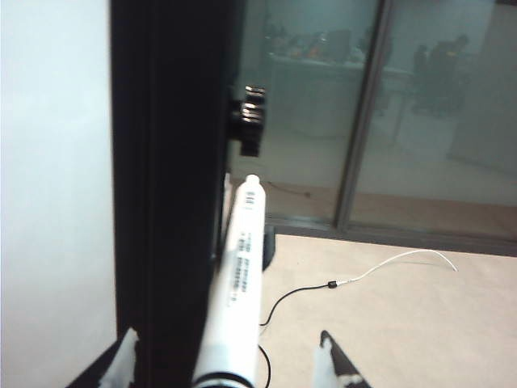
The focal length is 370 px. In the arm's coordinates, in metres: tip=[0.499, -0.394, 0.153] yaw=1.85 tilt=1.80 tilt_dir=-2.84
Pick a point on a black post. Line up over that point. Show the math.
Black post: pixel (170, 186)
Going straight down, the gripper lands at: (228, 335)
Gap right in the image ≈ -0.023 m
Gap up in the image ≈ 0.024 m
Image right, in the arm's axes = (cos(yaw), sin(yaw)) = (cos(1.85), sin(1.85)) = (-0.276, 0.961)
Image up, in the arm's axes = (-sin(yaw), cos(yaw)) = (-0.961, -0.276)
Move = gap right × image right + gap up × image up = -0.023 × (-0.276, 0.961) + 0.024 × (-0.961, -0.276) = (-0.017, -0.029) m
Target = tip + move = (0.499, -0.394) + (-0.017, -0.029) = (0.482, -0.423) m
Length of the move = √((-0.017)² + (-0.029)²) = 0.034 m
Lined up already (within 0.02 m)? 0.034 ≥ 0.02, so no
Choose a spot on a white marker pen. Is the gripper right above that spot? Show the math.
White marker pen: pixel (235, 279)
Going straight down, the gripper lands at: (228, 335)
Gap right in the image ≈ 0.000 m
Gap up in the image ≈ 0.018 m
Image right, in the arm's axes = (cos(yaw), sin(yaw)) = (cos(1.85), sin(1.85)) = (-0.276, 0.961)
Image up, in the arm's axes = (-sin(yaw), cos(yaw)) = (-0.961, -0.276)
Move = gap right × image right + gap up × image up = 0.000 × (-0.276, 0.961) + 0.018 × (-0.961, -0.276) = (-0.017, -0.005) m
Target = tip + move = (0.499, -0.394) + (-0.017, -0.005) = (0.482, -0.399) m
Length of the move = √((-0.017)² + (-0.005)²) = 0.018 m
Lined up (within 0.02 m)? 0.018 < 0.02, so yes
